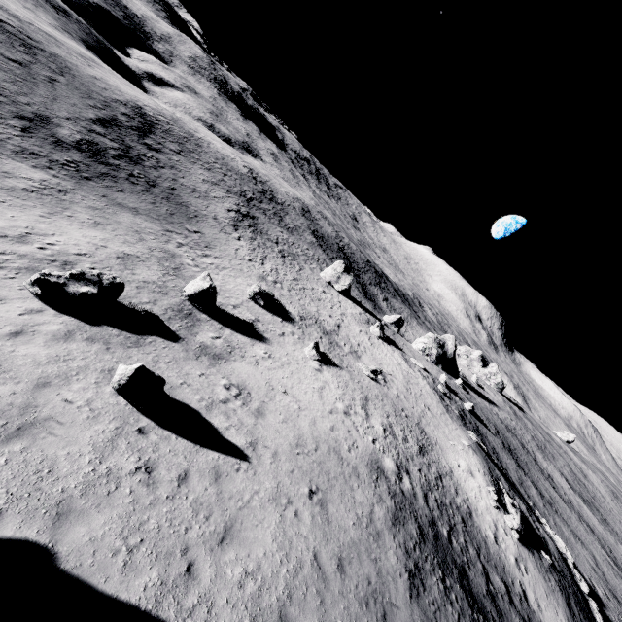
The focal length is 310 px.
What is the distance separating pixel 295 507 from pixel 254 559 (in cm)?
261

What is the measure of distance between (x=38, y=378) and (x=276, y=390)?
1052 cm

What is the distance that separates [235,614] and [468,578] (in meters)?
13.4

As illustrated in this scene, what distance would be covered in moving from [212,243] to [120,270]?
19051 millimetres

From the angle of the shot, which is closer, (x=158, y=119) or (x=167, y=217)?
(x=167, y=217)

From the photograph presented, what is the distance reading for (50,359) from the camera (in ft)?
33.5

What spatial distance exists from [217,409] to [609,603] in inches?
1918

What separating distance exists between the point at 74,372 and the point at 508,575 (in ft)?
82.3

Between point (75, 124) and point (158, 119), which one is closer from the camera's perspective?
point (75, 124)

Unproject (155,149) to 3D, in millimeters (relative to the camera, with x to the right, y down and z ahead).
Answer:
(-21802, -22617, 43469)

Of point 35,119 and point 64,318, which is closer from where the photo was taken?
point 64,318

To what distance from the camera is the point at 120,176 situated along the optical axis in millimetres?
32031

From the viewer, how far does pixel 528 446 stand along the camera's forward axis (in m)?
65.1

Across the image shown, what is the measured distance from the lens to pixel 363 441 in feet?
60.4

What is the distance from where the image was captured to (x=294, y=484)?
11.7m

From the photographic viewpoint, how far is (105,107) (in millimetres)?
40625

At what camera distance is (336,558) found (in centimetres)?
1016

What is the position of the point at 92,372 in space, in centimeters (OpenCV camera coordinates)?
(-751, 212, 1070)

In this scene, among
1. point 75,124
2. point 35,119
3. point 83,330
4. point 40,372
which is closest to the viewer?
point 40,372

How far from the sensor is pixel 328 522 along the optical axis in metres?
11.2

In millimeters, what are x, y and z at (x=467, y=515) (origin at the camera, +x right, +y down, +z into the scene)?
(10307, 13434, 20422)

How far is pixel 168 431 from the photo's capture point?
10312mm

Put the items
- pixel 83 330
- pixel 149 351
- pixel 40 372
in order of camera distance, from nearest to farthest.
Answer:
1. pixel 40 372
2. pixel 83 330
3. pixel 149 351
